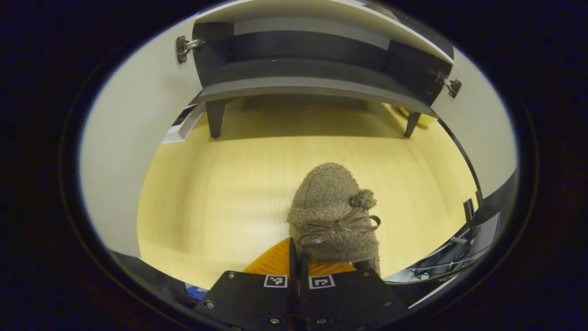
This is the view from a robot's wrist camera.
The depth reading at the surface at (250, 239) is 14.8 centimeters.
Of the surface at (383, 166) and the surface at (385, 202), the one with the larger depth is the surface at (383, 166).
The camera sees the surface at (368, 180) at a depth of 20.2 centimeters.
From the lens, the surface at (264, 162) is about 21.3 centimeters away.
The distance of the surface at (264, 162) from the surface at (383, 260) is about 23.7 centimeters.
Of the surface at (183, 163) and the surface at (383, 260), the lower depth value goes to the surface at (383, 260).
